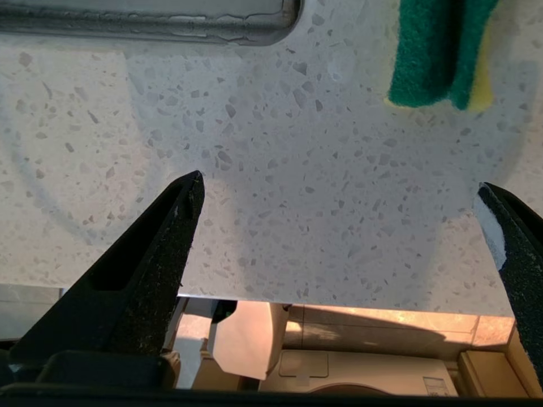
(1) The spot at pixel [528, 158] closer than 0.2 m to the lens? Reply YES or NO.
Solution: YES
(2) which is nearer, the spot at pixel [248, 74] or the spot at pixel [249, 375]
Answer in a sentence.
Solution: The spot at pixel [248, 74] is nearer.
(3) Please identify which of the spot at pixel [225, 342] and the spot at pixel [121, 124] is nearest the camera. Tell me briefly.
Solution: The spot at pixel [121, 124], I think.
(4) Guess how far the spot at pixel [435, 239] is from the lens. Answer in a sentence.
Solution: The spot at pixel [435, 239] sits about 0.140 m away.
